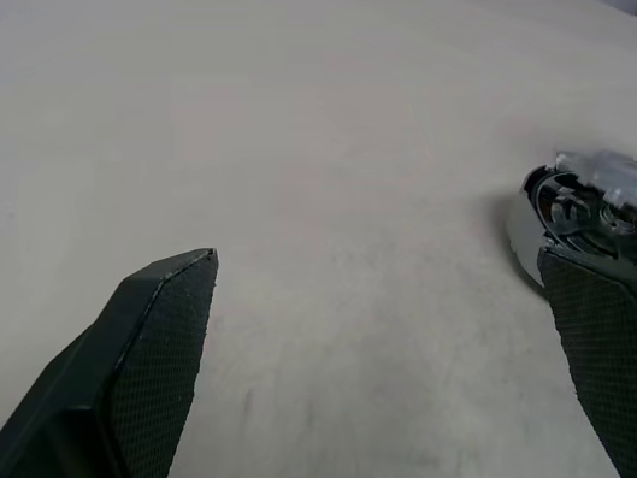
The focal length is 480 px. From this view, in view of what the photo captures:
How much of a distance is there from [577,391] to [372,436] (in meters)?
0.085

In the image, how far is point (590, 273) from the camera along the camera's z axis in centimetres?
8.3

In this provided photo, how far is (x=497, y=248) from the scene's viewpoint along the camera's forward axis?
24.1 cm

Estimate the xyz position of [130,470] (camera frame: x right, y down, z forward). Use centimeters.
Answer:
(-2.4, 3.0, 6.4)

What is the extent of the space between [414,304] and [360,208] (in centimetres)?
6.2

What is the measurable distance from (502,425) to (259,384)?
0.086 meters

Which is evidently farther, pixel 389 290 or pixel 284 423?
pixel 389 290

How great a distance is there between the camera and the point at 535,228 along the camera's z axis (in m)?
0.212

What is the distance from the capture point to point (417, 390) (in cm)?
17.4

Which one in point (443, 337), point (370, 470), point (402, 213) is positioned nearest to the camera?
point (370, 470)

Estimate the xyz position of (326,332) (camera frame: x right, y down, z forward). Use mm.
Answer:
(3, 36, 186)

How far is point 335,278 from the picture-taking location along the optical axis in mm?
208

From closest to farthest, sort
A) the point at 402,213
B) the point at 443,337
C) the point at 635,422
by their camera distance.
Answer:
the point at 635,422, the point at 443,337, the point at 402,213

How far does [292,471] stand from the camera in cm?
14.7

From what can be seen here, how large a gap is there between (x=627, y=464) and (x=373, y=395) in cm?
10.3

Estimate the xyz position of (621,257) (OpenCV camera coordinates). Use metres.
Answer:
(0.122, 0.007, 0.193)

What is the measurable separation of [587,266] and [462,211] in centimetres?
17.6

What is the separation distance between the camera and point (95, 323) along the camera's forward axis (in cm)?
6.9

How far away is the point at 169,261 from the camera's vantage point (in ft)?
0.297

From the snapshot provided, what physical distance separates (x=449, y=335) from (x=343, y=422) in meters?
0.060

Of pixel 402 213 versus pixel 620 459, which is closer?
pixel 620 459

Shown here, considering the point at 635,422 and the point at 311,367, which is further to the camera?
the point at 311,367

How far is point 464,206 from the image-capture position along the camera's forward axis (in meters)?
0.261
